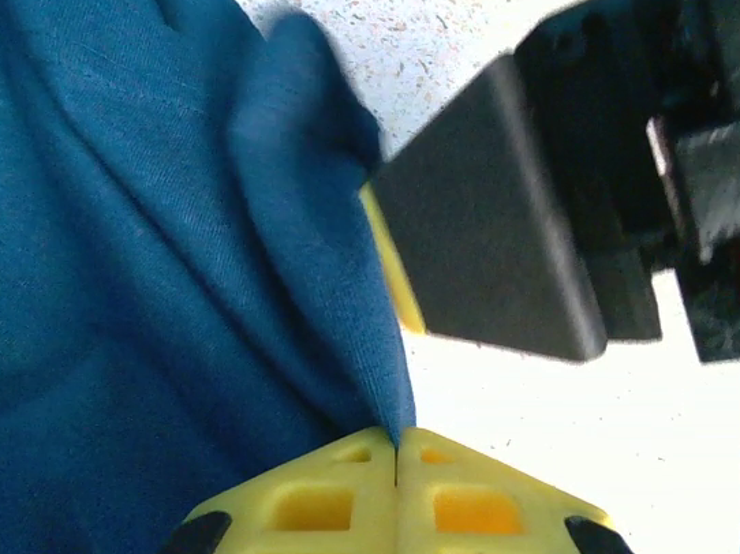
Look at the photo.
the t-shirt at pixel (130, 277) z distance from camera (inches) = 4.7
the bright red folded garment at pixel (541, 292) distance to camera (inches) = Can't see any bright red folded garment
